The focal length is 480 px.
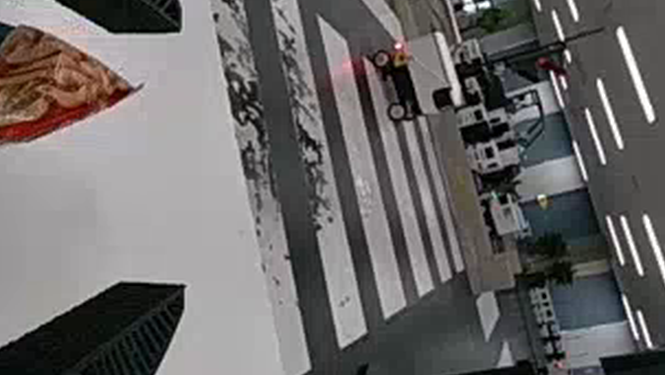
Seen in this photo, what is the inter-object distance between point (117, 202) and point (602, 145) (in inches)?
411.95

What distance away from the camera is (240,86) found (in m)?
2.25

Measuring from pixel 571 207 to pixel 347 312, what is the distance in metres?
13.39

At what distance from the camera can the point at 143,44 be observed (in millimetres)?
574

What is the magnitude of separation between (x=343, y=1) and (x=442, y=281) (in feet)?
9.66

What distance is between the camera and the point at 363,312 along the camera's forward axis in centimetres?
288.7

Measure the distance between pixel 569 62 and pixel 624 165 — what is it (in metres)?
3.23

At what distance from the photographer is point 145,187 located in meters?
0.52

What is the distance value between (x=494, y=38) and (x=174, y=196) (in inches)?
625.15

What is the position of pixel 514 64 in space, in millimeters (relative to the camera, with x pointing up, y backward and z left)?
(1663, -6213, -2466)

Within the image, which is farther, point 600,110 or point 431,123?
point 600,110

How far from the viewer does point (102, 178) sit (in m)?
0.47

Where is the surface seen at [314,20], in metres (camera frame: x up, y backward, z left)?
(1.228, -3.440, 0.125)

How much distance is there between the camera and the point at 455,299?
528.5cm

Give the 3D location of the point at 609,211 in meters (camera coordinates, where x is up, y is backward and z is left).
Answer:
(-0.575, -10.961, -6.560)

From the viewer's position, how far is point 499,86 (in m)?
9.67

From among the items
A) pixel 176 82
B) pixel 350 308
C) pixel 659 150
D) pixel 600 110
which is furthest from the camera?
pixel 600 110

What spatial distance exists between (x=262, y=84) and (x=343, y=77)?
1372 mm

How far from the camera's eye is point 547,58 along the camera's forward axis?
6.02 meters

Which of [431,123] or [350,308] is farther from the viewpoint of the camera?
[431,123]

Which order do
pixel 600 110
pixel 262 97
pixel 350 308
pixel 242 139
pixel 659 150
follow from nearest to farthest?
pixel 242 139 → pixel 262 97 → pixel 350 308 → pixel 659 150 → pixel 600 110

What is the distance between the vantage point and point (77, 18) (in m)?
0.49

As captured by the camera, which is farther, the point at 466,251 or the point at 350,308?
the point at 466,251
